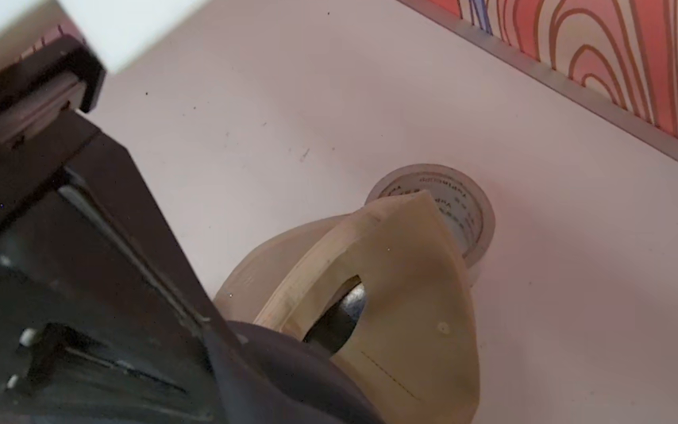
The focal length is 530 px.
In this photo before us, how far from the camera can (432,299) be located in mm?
379

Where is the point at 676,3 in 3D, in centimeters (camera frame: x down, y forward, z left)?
(-15.2, 46.7, -26.3)

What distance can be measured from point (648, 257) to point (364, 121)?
26.4cm

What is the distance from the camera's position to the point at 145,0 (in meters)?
0.072

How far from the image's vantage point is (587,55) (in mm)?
545

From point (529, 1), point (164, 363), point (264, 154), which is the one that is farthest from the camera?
point (529, 1)

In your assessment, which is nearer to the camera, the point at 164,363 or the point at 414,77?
the point at 164,363

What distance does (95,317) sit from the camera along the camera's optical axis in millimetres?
110

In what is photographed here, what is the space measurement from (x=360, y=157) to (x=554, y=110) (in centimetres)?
18.4

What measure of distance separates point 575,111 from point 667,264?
0.156m

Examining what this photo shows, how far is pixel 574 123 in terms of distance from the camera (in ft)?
1.710

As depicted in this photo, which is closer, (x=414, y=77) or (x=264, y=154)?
(x=264, y=154)

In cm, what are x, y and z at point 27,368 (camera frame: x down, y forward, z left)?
(3.6, 12.0, 7.6)

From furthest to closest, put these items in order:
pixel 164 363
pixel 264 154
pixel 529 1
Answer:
1. pixel 529 1
2. pixel 264 154
3. pixel 164 363

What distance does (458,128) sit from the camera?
527 mm

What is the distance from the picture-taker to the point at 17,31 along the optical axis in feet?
0.265

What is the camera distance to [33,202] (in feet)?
0.366

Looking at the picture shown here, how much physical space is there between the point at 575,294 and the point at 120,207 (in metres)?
0.390

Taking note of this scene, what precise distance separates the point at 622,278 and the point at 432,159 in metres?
0.178

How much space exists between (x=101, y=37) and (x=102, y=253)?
0.183ft

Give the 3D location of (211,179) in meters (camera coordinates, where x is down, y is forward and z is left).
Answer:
(-0.028, 0.512, 0.127)

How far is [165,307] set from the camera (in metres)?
0.124
